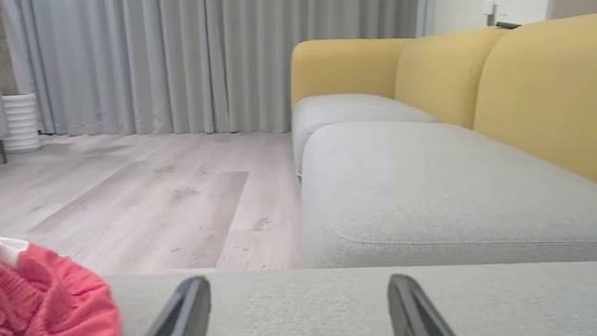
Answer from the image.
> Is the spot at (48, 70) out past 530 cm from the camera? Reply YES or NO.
NO.
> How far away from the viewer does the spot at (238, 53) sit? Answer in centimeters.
363.9 cm or so.
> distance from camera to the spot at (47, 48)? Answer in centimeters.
Close to 358.0 cm.
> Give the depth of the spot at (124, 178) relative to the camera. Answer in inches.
Around 90.7 in.
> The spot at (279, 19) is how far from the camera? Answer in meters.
It's roughly 3.606 m from the lens.
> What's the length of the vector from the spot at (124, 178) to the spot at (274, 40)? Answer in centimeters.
Close to 179.5 cm.
